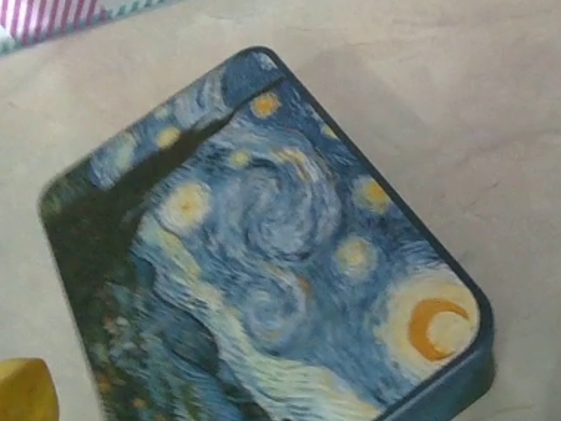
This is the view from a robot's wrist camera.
[request] Find the distance between pixel (x=297, y=377) and the camera.
[A] 12.0 inches
[B] 7.6 inches
[reply] B
[request] Which has the lower depth value, pixel (x=304, y=383) or pixel (x=208, y=146)?
[A] pixel (x=208, y=146)
[B] pixel (x=304, y=383)
[reply] B
[request] Give me the direct distance from pixel (x=399, y=381) to pixel (x=297, y=377).
[A] 1.3 inches
[B] 0.6 inches
[C] 0.3 inches
[reply] A
[request] whether pixel (x=436, y=344) is farther from the viewer than pixel (x=380, y=111)
[A] Yes
[B] No
[reply] B
[request] Pixel (x=399, y=381): more than 4 inches from the lens or not?
[A] No
[B] Yes
[reply] B
[request] 3.4 inches: is pixel (x=366, y=396) farther than that from the camera?
[A] No
[B] Yes
[reply] B
[request] distance pixel (x=366, y=396) and pixel (x=208, y=146)
[A] 1.5 inches
[B] 8.8 inches
[C] 2.7 inches
[D] 4.9 inches
[reply] D
